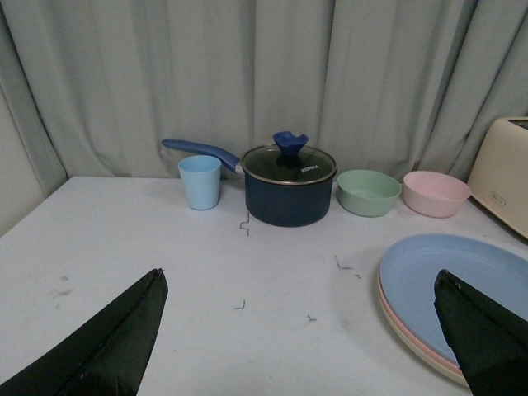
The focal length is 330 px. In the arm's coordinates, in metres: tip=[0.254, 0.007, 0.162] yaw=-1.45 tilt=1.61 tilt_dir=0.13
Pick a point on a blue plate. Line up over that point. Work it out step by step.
Blue plate: at (413, 261)
Going straight down, the gripper lands: below the picture
Gap right in the picture ≈ 0.215 m
Gap up in the picture ≈ 0.298 m
Picture right, in the arm's axes = (cos(yaw), sin(yaw)) = (cos(-1.45), sin(-1.45)) = (0.121, -0.993)
Picture up, in the arm's axes = (-sin(yaw), cos(yaw)) = (0.993, 0.121)
Move = gap right × picture right + gap up × picture up = 0.215 × (0.121, -0.993) + 0.298 × (0.993, 0.121) = (0.322, -0.177) m
Target = tip + move = (0.254, 0.007) + (0.322, -0.177) = (0.576, -0.170) m
Length of the move = √(0.322² + (-0.177)²) = 0.367 m
Lined up before the move (within 0.02 m)? 0.367 ≥ 0.02, so no
